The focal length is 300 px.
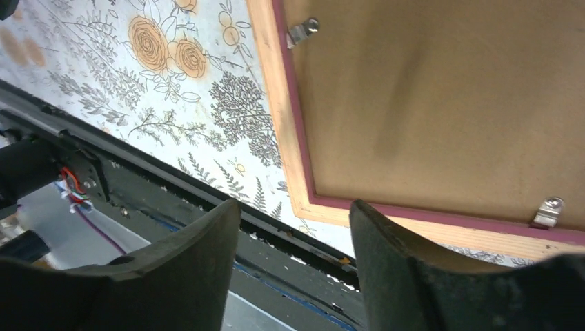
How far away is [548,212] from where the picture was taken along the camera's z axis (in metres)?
0.146

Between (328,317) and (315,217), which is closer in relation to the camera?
(315,217)

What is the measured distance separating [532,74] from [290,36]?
0.368 feet

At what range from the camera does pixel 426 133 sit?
0.515 feet

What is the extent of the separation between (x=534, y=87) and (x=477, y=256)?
0.108 m

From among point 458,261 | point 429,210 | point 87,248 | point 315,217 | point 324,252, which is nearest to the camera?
point 458,261

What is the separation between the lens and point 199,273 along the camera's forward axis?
87 millimetres

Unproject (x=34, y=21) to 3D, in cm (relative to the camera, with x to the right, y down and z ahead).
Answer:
(-24.3, -13.7, 27.5)

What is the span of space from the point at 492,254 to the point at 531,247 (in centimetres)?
2.9

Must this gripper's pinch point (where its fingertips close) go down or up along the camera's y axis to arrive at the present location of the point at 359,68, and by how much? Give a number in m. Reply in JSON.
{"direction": "up", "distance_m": 0.070}

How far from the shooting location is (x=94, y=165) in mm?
354

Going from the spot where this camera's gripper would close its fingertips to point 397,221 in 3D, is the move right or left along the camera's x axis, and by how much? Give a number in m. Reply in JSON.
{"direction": "right", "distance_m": 0.063}

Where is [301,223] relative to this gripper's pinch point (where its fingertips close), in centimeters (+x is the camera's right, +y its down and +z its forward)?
(0.6, 2.6, 9.7)

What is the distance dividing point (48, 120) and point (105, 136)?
4.35 inches

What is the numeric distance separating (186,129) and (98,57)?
0.339 feet

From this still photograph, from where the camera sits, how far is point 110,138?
325 mm

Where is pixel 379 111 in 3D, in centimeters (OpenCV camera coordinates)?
(4.5, -3.1, 16.2)

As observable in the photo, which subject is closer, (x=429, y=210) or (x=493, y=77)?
(x=493, y=77)

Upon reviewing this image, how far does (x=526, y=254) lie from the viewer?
15.6 centimetres

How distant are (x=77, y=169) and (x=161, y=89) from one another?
8.91 inches

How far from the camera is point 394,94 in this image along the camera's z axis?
0.153 m

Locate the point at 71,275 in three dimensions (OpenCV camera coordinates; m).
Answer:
(-0.032, 0.015, 0.042)

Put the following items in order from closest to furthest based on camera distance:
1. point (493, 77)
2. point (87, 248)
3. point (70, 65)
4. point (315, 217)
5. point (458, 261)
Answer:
point (458, 261) < point (493, 77) < point (315, 217) < point (70, 65) < point (87, 248)

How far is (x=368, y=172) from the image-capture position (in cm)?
18.4

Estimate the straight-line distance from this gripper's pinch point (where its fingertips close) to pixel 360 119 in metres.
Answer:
0.063

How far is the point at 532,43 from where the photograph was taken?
0.119 m

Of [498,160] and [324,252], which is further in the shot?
[324,252]
